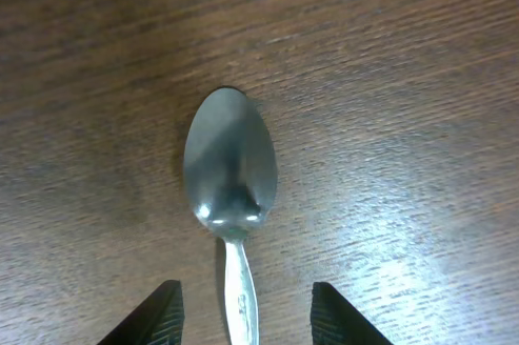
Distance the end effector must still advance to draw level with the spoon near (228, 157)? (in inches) 0.9 in.
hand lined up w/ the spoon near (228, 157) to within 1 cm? No.
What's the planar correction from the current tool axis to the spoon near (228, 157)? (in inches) Left: 0.2 in, up: 1.3 in.
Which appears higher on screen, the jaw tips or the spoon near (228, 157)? The spoon near (228, 157).
